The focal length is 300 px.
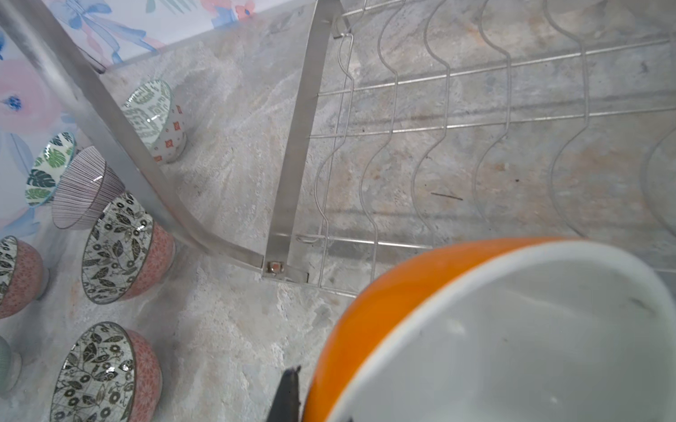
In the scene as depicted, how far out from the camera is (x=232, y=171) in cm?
34.9

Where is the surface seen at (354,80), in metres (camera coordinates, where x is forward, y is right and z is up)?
(0.315, 0.015, 0.126)

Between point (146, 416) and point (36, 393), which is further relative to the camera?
point (36, 393)

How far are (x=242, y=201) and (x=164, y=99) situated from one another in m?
0.20

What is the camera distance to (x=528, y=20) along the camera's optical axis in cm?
26.8

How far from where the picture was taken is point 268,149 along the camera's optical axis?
13.30 inches

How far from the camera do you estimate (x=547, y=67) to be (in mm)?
250

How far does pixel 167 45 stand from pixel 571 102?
23.71 inches

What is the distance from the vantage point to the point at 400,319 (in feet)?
0.20

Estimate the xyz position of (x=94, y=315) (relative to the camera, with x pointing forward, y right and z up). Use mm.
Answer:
(367, -321, -129)

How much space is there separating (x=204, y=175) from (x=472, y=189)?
29.9cm

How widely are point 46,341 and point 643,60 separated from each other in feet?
2.28

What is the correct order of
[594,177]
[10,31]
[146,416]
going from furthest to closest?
[146,416] → [594,177] → [10,31]

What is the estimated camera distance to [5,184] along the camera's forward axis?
19.94 inches

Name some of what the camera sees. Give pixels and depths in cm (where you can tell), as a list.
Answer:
- orange bowl (509, 364)
- dish rack (304, 108): 24.9 cm

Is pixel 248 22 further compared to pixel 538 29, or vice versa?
pixel 248 22

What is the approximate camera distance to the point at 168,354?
0.30 m

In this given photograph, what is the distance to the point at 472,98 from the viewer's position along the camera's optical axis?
264 mm
